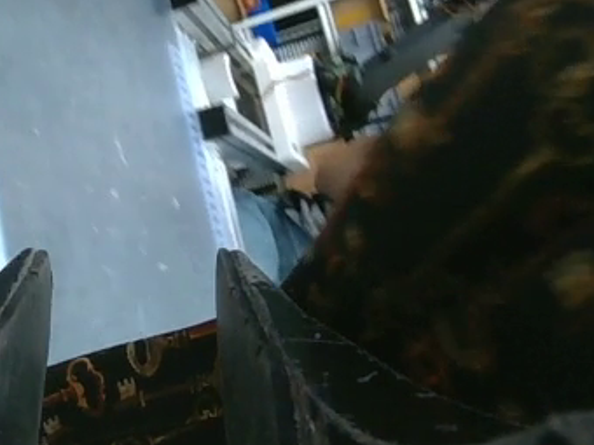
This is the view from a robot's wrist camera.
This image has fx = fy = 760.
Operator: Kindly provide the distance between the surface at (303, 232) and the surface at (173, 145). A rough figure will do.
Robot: Approximately 60 cm.
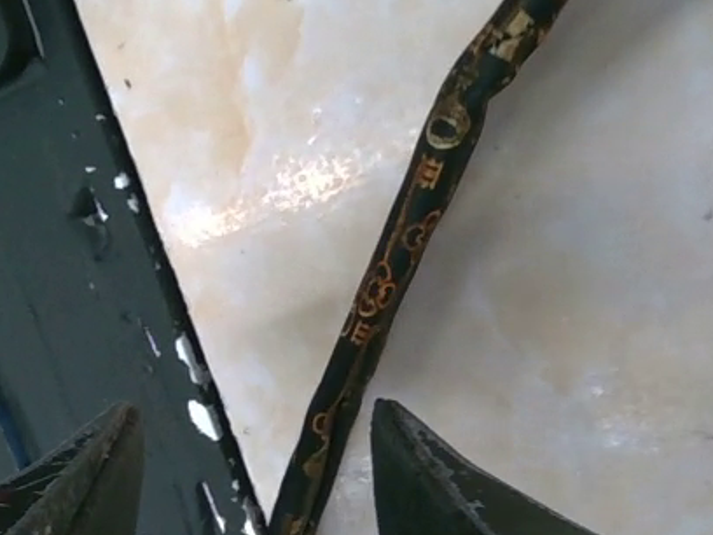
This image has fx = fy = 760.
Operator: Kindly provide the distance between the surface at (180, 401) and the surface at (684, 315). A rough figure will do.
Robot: Approximately 12 cm.
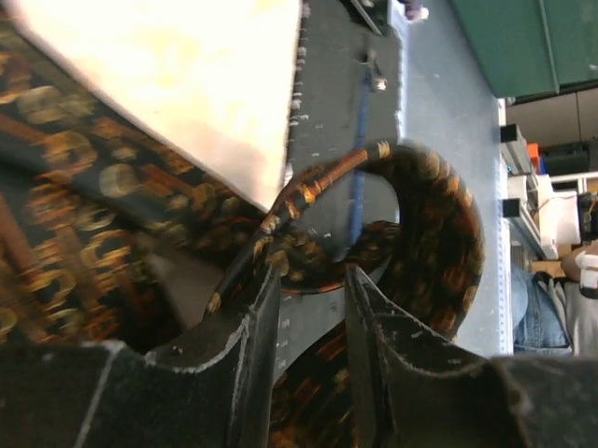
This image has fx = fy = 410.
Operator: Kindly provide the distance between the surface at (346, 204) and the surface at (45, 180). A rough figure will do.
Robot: Approximately 15 cm.
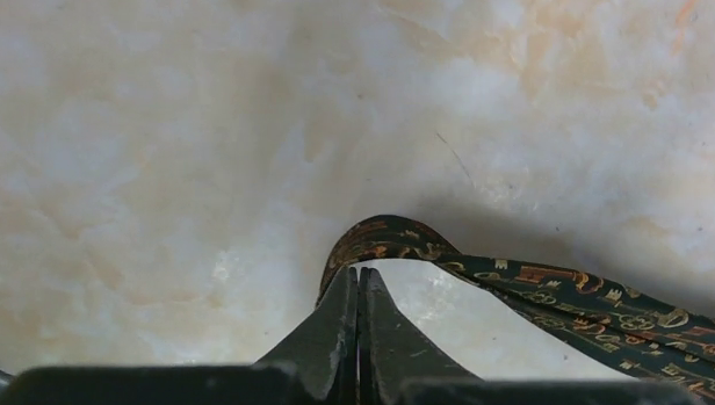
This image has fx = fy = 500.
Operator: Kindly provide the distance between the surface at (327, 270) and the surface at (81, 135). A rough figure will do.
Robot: Approximately 9 cm.
